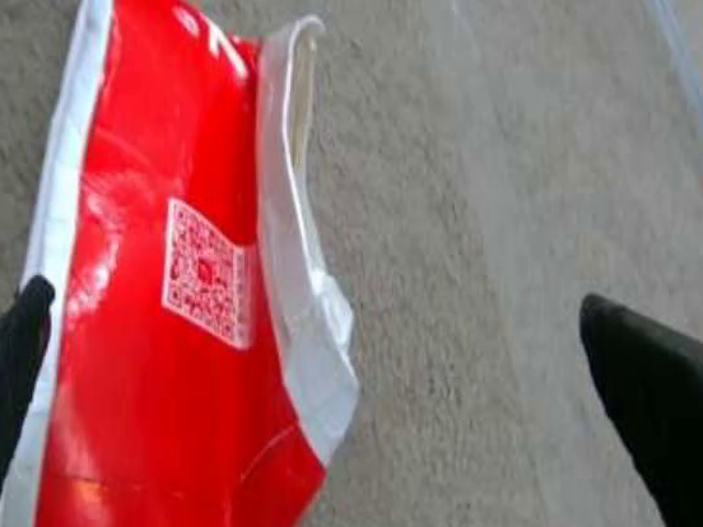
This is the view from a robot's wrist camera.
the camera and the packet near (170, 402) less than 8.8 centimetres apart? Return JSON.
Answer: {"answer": false}
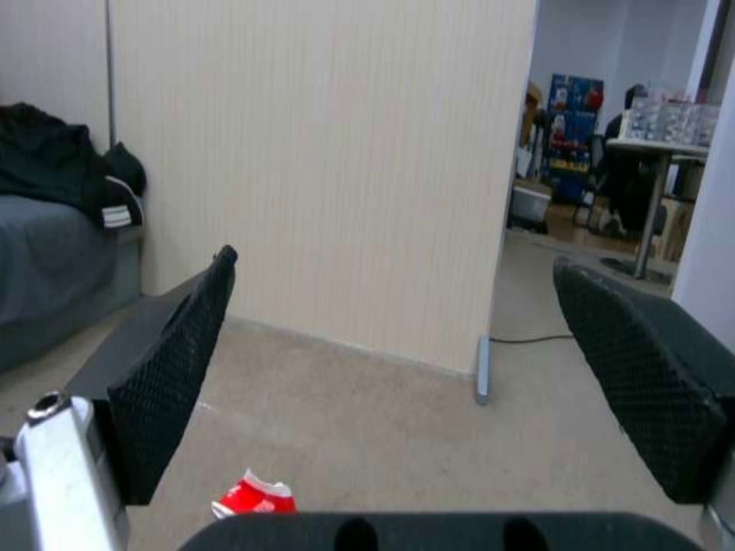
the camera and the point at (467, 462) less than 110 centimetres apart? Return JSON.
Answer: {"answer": true}
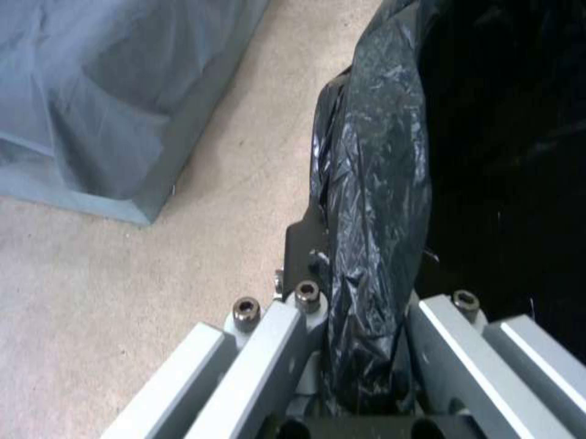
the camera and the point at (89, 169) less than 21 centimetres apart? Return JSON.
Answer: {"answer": false}
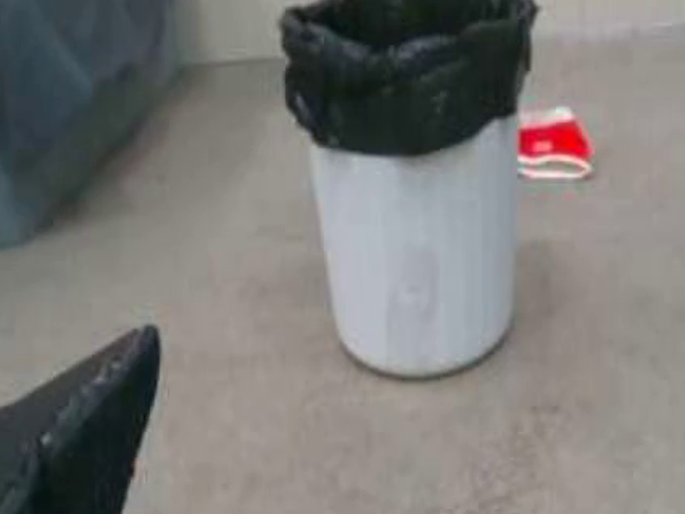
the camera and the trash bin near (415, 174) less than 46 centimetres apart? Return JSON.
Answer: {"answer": false}
